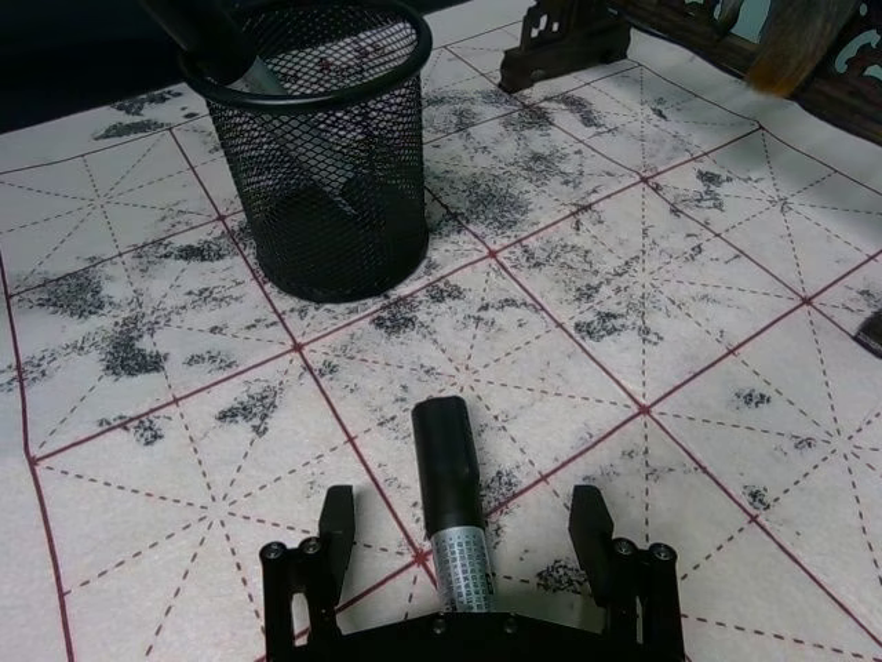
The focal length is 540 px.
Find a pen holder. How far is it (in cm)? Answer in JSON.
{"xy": [325, 155], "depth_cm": 18.6}
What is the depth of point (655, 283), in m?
0.244
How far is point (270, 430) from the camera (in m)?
0.201
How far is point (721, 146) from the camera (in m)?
0.311
